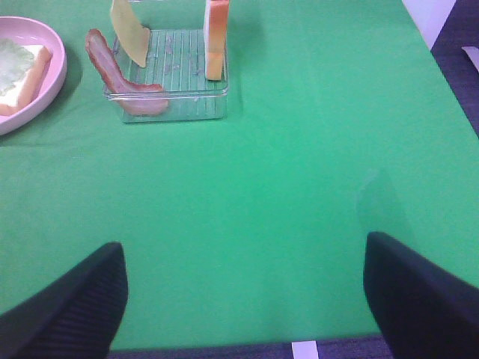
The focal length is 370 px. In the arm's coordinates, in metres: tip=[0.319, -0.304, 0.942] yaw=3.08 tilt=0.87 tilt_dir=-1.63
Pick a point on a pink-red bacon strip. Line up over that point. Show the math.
Pink-red bacon strip: at (100, 54)
Spot straight below the gripper: (235, 330)
Gap right in the picture ≈ -0.138 m
Gap up in the picture ≈ 0.260 m
Picture right, in the arm's axes = (cos(yaw), sin(yaw)) = (cos(3.08), sin(3.08)) = (-0.998, 0.062)
Picture up, in the arm's axes = (-sin(yaw), cos(yaw)) = (-0.062, -0.998)
Move = gap right × picture right + gap up × picture up = -0.138 × (-0.998, 0.062) + 0.260 × (-0.062, -0.998) = (0.122, -0.268) m
Target = tip + move = (0.319, -0.304) + (0.122, -0.268) = (0.441, -0.572) m
Length of the move = √(0.122² + (-0.268)²) = 0.294 m
Lined up before moving (within 0.02 m)? 0.294 ≥ 0.02, so no
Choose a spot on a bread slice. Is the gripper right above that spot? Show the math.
Bread slice: at (20, 95)
Spot straight below the gripper: (235, 330)
Gap right in the picture ≈ -0.245 m
Gap up in the picture ≈ 0.250 m
Picture right, in the arm's axes = (cos(yaw), sin(yaw)) = (cos(3.08), sin(3.08)) = (-0.998, 0.062)
Picture up, in the arm's axes = (-sin(yaw), cos(yaw)) = (-0.062, -0.998)
Move = gap right × picture right + gap up × picture up = -0.245 × (-0.998, 0.062) + 0.250 × (-0.062, -0.998) = (0.229, -0.265) m
Target = tip + move = (0.319, -0.304) + (0.229, -0.265) = (0.548, -0.569) m
Length of the move = √(0.229² + (-0.265)²) = 0.350 m
Lined up (within 0.02 m)? 0.350 ≥ 0.02, so no
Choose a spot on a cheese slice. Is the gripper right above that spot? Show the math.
Cheese slice: at (215, 26)
Spot straight below the gripper: (235, 330)
Gap right in the picture ≈ -0.021 m
Gap up in the picture ≈ 0.295 m
Picture right, in the arm's axes = (cos(yaw), sin(yaw)) = (cos(3.08), sin(3.08)) = (-0.998, 0.062)
Picture up, in the arm's axes = (-sin(yaw), cos(yaw)) = (-0.062, -0.998)
Move = gap right × picture right + gap up × picture up = -0.021 × (-0.998, 0.062) + 0.295 × (-0.062, -0.998) = (0.003, -0.296) m
Target = tip + move = (0.319, -0.304) + (0.003, -0.296) = (0.322, -0.600) m
Length of the move = √(0.003² + (-0.296)²) = 0.296 m
Lined up (within 0.02 m)? 0.296 ≥ 0.02, so no
